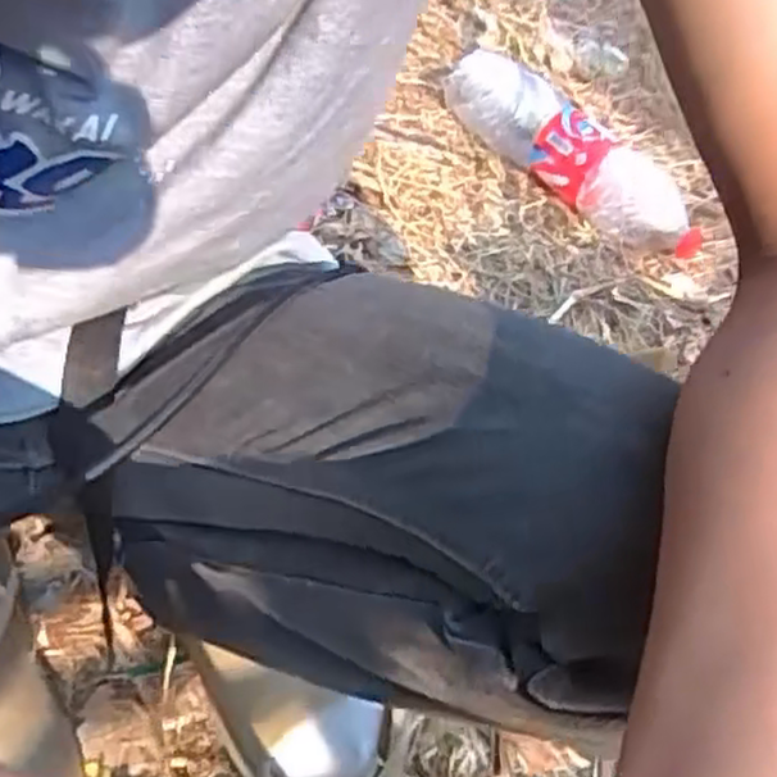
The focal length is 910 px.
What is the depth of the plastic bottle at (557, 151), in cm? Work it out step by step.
Opposite edges: (453, 67), (699, 250)
Physical size ≈ 31.3 cm
Size in the image = √((699 − 453)² + (250 − 67)²) = 307 px
Depth = focal length × physical size ÷ size in the image = 910 × 31.3 ÷ 307 = 92.8 cm
